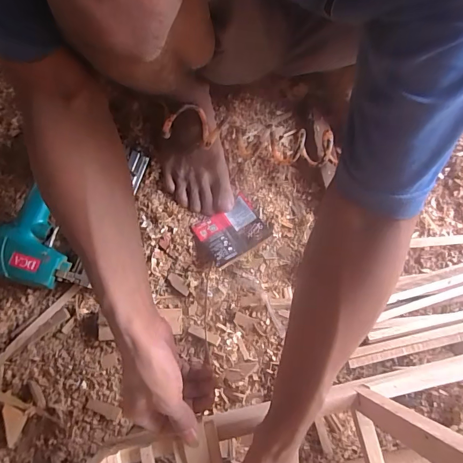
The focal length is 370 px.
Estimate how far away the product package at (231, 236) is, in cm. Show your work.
Edges: (199, 249), (255, 211)
True size ≈ 9.6 cm
Size in the image = √((255 − 199)² + (249 − 211)²) = 68 px
Distance = focal length × true size / size in the image = 370 × 9.6 / 68 = 52.2 cm
